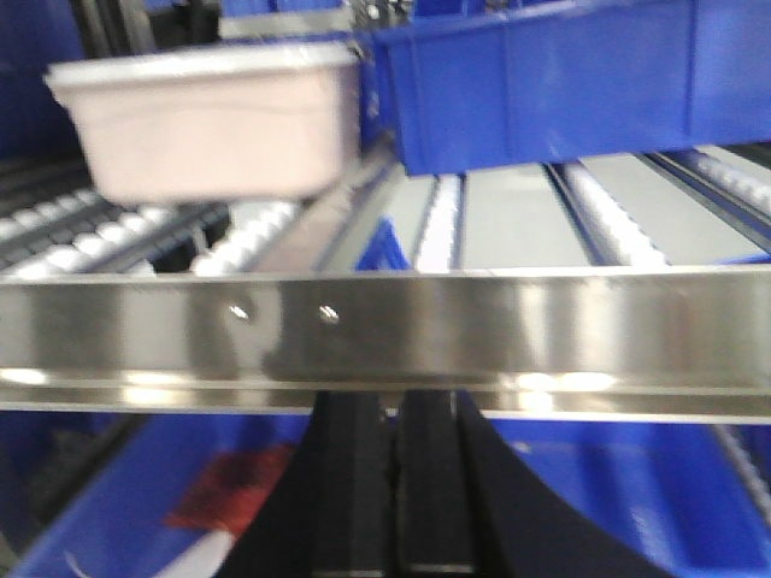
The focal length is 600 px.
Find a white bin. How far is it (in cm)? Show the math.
Position in the image: (242, 121)
Opposite edges: (79, 131), (356, 117)
Span in pixels = sqrt((356 - 79)**2 + (131 - 117)**2) = 277 px
Physical span ~ 28.8 cm
Distance from the camera = focal length * physical span / span in pixels = 600 * 28.8 / 277 = 62.4 cm
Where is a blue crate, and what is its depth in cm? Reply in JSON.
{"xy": [549, 81], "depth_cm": 63.6}
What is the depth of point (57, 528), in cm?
70.4
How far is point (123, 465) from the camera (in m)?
0.81
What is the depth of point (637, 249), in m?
0.40
